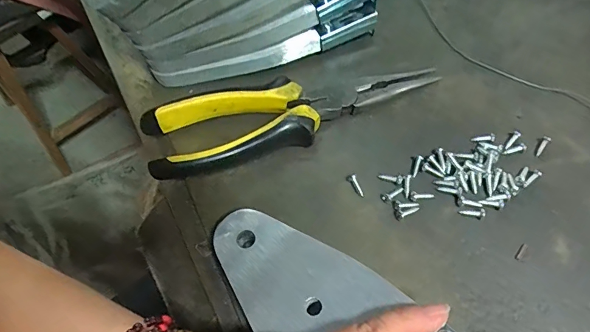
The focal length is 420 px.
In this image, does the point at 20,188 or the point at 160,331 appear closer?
the point at 160,331

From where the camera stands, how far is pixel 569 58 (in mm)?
295

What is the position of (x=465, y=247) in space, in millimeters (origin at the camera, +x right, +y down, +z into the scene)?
(94, 45, 232)

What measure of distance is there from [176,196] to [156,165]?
2.8 centimetres

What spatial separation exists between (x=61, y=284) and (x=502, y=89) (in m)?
0.291

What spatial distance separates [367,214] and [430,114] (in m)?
0.085

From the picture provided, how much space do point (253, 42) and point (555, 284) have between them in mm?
224

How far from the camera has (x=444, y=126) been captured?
272mm

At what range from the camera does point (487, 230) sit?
0.235 metres

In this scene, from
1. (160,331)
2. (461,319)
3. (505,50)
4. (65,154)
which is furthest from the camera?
(65,154)

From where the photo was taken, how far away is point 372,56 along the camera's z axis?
30.2cm

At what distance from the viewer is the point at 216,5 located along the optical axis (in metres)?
0.247

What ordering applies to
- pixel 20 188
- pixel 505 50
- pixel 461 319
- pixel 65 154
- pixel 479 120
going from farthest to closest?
pixel 65 154 → pixel 20 188 → pixel 505 50 → pixel 479 120 → pixel 461 319

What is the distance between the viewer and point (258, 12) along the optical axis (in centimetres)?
25.8

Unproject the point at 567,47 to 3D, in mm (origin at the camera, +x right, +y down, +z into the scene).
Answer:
(195, -84, 300)

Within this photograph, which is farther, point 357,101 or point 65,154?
point 65,154

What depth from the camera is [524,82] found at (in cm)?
28.8

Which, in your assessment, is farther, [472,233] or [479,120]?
[479,120]

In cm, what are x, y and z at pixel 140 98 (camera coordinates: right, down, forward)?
(-11.0, -4.8, 30.0)

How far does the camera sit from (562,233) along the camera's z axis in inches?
9.22

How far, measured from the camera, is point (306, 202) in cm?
24.9

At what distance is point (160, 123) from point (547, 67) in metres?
0.263

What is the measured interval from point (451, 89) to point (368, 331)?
0.181 meters
